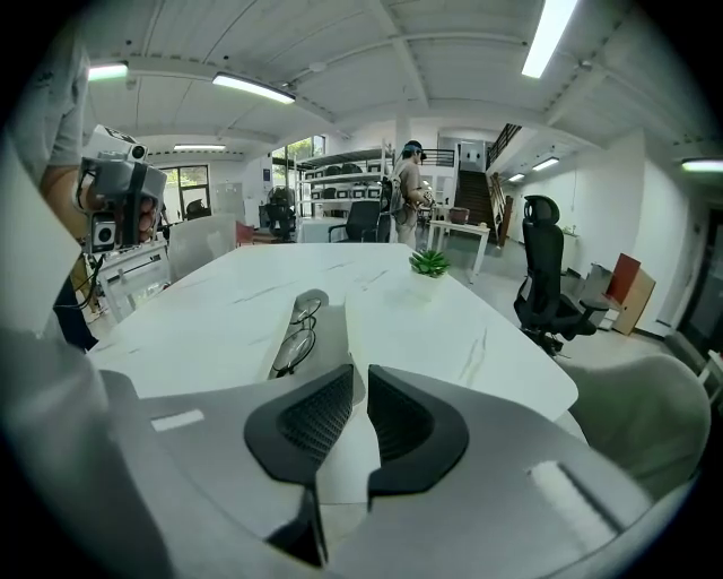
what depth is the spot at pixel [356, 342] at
19.7 centimeters
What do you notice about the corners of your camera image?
They are dark.
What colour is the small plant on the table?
Green
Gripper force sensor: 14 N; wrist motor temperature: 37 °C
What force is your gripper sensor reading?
14 N
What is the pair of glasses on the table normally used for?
They are worn over the eyes to help someone see more clearly.
